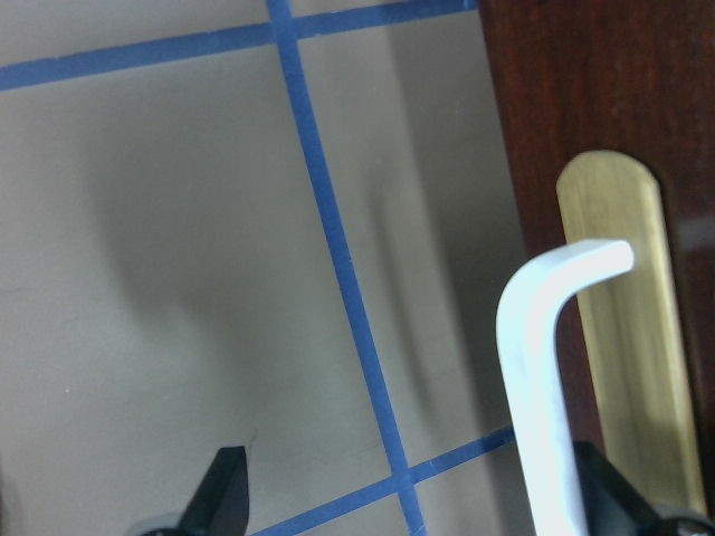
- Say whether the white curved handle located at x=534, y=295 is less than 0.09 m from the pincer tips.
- Yes.
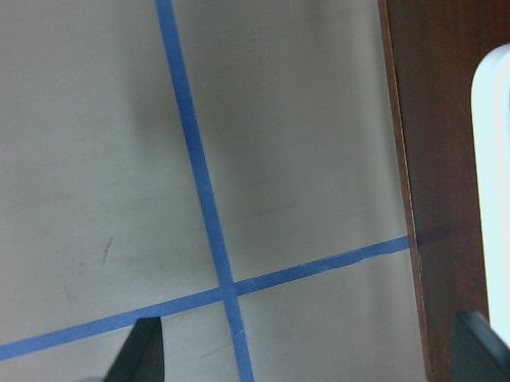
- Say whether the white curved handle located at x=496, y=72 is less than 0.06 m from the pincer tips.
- No.
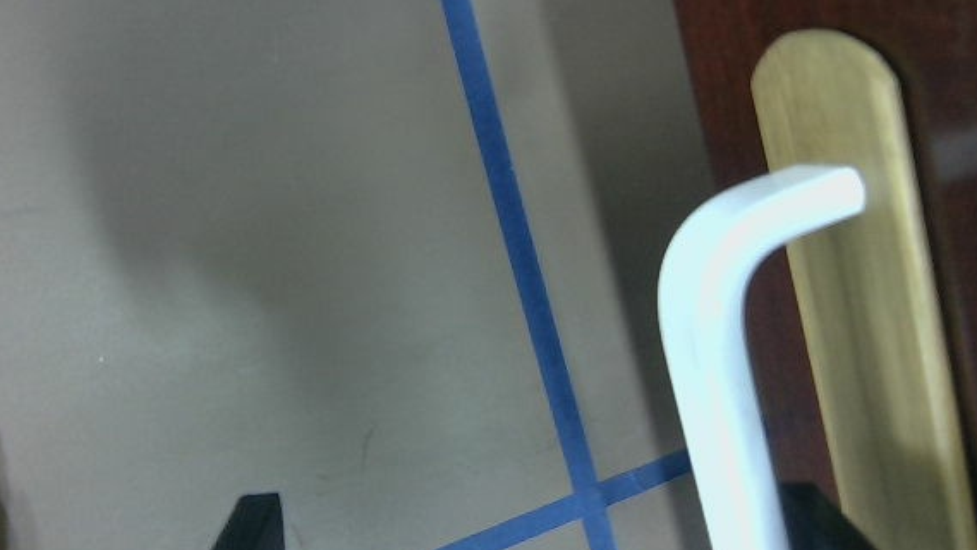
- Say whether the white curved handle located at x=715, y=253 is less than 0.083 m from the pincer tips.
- Yes.
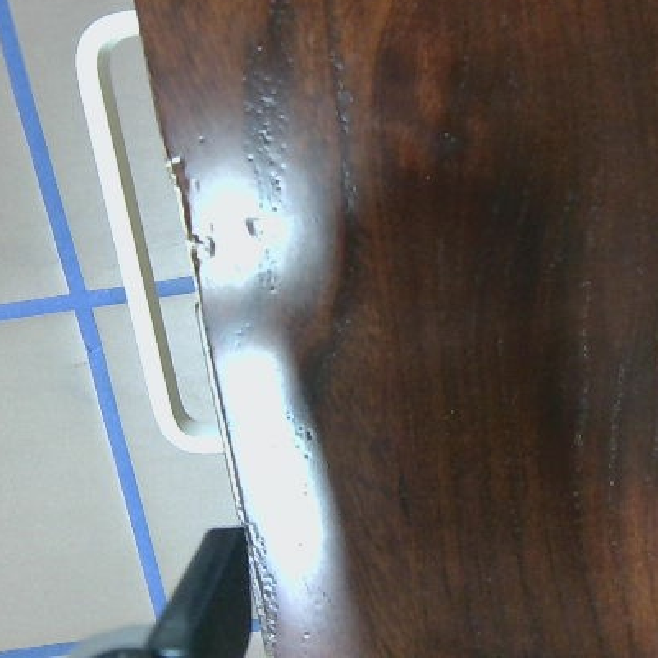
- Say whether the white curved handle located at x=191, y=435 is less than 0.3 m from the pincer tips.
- Yes.
